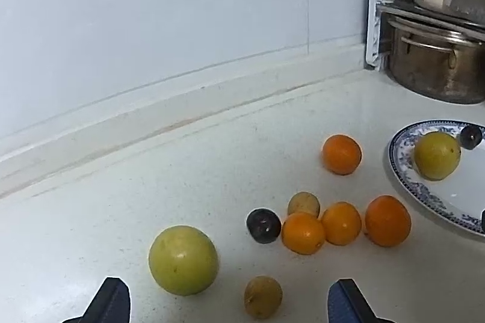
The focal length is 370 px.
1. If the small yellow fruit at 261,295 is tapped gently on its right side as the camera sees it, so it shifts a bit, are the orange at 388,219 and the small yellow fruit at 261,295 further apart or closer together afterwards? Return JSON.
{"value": "further apart"}
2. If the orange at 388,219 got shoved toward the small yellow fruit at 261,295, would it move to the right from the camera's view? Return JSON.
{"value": "no"}
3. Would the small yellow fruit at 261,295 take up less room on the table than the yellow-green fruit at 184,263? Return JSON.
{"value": "yes"}
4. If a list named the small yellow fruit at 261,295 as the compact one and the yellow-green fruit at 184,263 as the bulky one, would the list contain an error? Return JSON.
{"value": "no"}
